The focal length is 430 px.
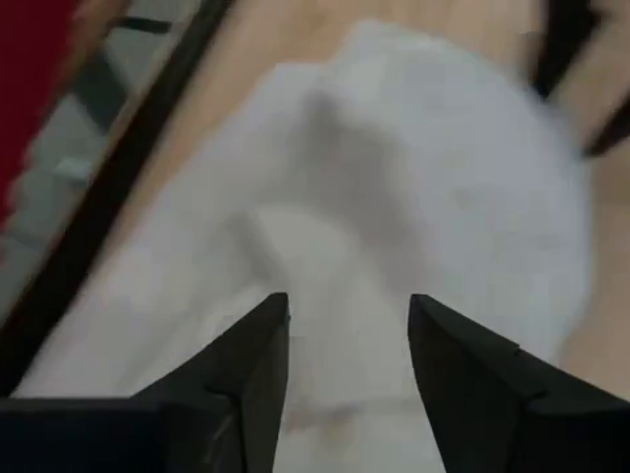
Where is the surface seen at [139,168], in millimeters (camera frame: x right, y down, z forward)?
(-125, -48, 305)

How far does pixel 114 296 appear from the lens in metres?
0.265

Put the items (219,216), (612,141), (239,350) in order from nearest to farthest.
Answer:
(239,350)
(612,141)
(219,216)

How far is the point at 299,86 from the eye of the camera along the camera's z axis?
0.333 metres

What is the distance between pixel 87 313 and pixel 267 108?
0.619 ft

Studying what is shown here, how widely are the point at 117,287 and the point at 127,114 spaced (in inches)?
5.32

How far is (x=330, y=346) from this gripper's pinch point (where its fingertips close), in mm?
136

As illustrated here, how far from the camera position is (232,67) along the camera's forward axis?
0.347 metres

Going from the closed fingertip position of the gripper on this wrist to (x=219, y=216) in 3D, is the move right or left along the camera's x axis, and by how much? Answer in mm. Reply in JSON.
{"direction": "left", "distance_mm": 75}

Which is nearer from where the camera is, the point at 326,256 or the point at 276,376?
the point at 276,376

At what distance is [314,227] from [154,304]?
0.110m

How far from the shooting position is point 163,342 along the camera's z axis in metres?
0.251

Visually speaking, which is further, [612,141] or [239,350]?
[612,141]

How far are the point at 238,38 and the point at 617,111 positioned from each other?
0.284 meters

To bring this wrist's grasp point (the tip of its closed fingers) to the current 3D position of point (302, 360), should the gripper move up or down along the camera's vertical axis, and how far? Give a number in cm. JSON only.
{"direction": "down", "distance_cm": 4.9}

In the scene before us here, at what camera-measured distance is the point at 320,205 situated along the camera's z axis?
0.920 ft

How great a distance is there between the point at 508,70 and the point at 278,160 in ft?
0.645

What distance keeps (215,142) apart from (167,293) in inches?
4.58

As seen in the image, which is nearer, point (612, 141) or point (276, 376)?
point (276, 376)

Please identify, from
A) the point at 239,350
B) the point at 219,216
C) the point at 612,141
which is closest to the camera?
the point at 239,350

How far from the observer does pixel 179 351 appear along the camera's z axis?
0.812 feet

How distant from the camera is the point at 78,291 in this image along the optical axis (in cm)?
26.7

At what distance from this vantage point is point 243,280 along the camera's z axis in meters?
0.264

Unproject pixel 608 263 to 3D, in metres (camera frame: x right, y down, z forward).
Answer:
(0.180, 0.017, 0.256)

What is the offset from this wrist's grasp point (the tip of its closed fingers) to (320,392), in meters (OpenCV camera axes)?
(-0.008, 0.064, 0.120)

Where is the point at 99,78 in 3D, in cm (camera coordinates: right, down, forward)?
(-17.0, -12.4, 33.5)

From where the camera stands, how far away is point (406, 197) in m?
0.267
